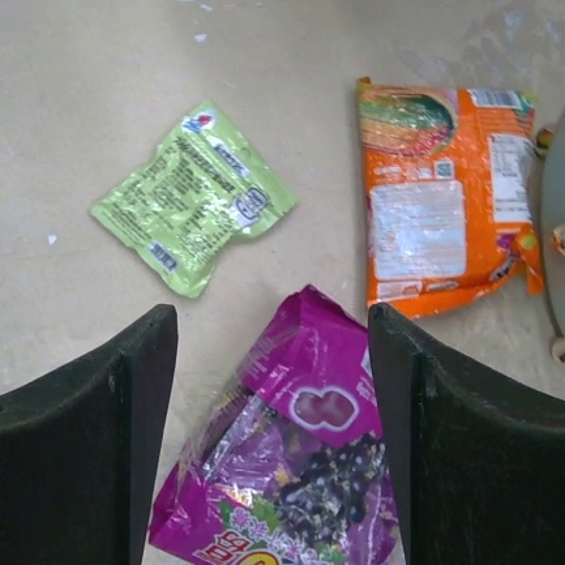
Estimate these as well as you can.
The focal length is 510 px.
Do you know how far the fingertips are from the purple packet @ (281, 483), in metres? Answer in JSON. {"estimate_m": 0.160}
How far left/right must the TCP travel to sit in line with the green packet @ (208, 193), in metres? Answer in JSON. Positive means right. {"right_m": -0.042}
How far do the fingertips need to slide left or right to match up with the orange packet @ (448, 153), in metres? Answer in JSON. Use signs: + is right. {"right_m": 0.113}
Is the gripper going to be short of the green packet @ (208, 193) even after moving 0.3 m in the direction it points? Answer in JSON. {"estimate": false}
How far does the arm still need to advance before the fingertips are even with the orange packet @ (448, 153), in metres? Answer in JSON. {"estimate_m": 0.181}
